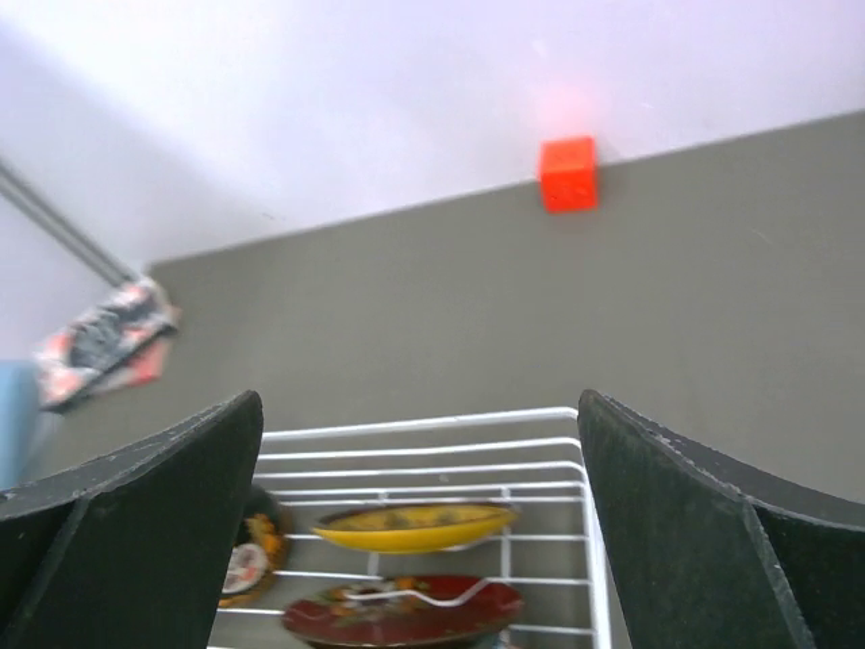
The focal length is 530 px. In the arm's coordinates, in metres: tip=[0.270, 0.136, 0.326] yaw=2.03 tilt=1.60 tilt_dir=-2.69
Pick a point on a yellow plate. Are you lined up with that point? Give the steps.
Yellow plate: pixel (427, 530)
Spot straight below the gripper: (577, 634)
Error right in the image ≈ -0.065 m
Error up in the image ≈ 0.037 m
Image right, in the arm's axes = (cos(yaw), sin(yaw)) = (cos(2.03), sin(2.03)) = (-0.443, 0.896)
Image up, in the arm's axes = (-sin(yaw), cos(yaw)) = (-0.896, -0.443)
Move = error right * image right + error up * image up = -0.065 * (-0.443, 0.896) + 0.037 * (-0.896, -0.443) = (-0.004, -0.075) m
Goal = tip + move = (0.270, 0.136) + (-0.004, -0.075) = (0.266, 0.061) m
Length of the move = sqrt((-0.004)^2 + (-0.075)^2) = 0.075 m
Lined up (within 0.02 m)? 0.075 >= 0.02, so no
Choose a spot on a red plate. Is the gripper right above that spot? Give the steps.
Red plate: pixel (329, 621)
Spot straight below the gripper: (577, 634)
Error right in the image ≈ -0.135 m
Error up in the image ≈ -0.003 m
Image right, in the arm's axes = (cos(yaw), sin(yaw)) = (cos(2.03), sin(2.03)) = (-0.443, 0.896)
Image up, in the arm's axes = (-sin(yaw), cos(yaw)) = (-0.896, -0.443)
Move = error right * image right + error up * image up = -0.135 * (-0.443, 0.896) + (-0.003) * (-0.896, -0.443) = (0.062, -0.120) m
Goal = tip + move = (0.270, 0.136) + (0.062, -0.120) = (0.332, 0.016) m
Length of the move = sqrt(0.062^2 + (-0.120)^2) = 0.135 m
Lined up (within 0.02 m)? 0.135 >= 0.02, so no
